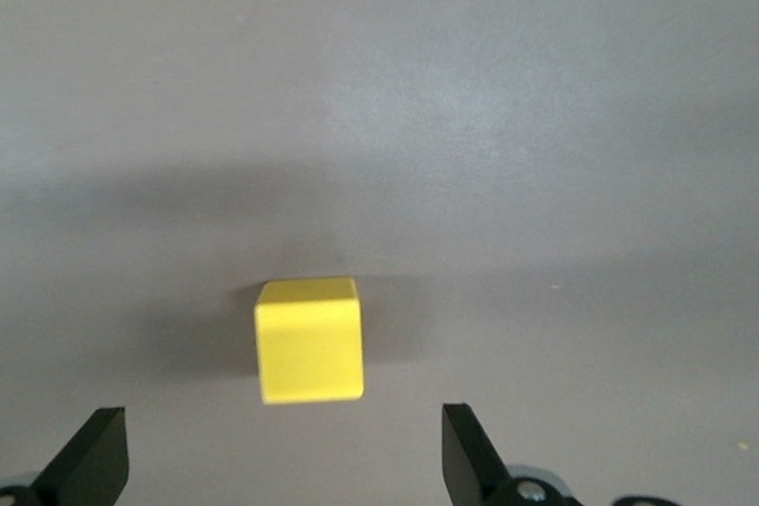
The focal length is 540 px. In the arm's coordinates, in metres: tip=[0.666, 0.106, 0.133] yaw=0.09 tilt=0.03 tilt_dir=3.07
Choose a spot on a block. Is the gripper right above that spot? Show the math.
Block: at (311, 339)
Where the gripper would land: (301, 326)
Error right in the picture ≈ 0.004 m
Error up in the picture ≈ -0.006 m
Picture right, in the arm's axes = (cos(yaw), sin(yaw)) = (cos(0.09), sin(0.09)) = (0.996, 0.090)
Picture up, in the arm's axes = (-sin(yaw), cos(yaw)) = (-0.090, 0.996)
Move = error right × picture right + error up × picture up = 0.004 × (0.996, 0.090) + (-0.006) × (-0.090, 0.996) = (0.005, -0.006) m
Goal = tip + move = (0.666, 0.106) + (0.005, -0.006) = (0.671, 0.100) m
Length of the move = √(0.005² + (-0.006)²) = 0.008 m
Lined up (within 0.02 m)? 0.008 < 0.02, so yes
